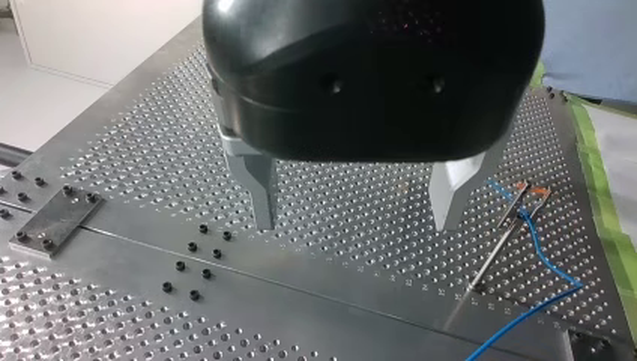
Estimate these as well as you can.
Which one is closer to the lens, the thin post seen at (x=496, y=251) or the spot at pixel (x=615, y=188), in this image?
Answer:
the thin post seen at (x=496, y=251)
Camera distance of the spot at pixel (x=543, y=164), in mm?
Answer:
around 789 mm
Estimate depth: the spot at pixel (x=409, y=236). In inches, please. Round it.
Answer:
around 24 in
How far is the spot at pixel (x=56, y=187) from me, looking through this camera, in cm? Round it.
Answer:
around 56 cm
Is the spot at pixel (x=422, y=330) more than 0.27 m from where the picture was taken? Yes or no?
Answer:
yes
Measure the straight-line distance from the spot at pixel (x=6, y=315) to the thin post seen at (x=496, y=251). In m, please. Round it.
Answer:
around 0.51 m
